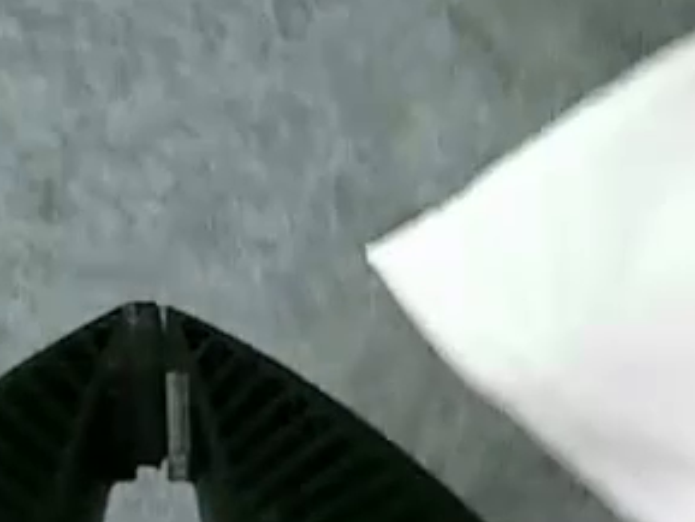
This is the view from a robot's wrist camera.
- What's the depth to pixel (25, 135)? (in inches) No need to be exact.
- about 9 in
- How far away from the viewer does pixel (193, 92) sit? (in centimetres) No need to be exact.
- about 23 cm
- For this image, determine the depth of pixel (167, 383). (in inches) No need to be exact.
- about 5 in
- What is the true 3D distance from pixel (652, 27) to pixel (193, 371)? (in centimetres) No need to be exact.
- about 16 cm
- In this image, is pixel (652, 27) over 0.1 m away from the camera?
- yes
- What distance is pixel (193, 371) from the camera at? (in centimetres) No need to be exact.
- about 12 cm
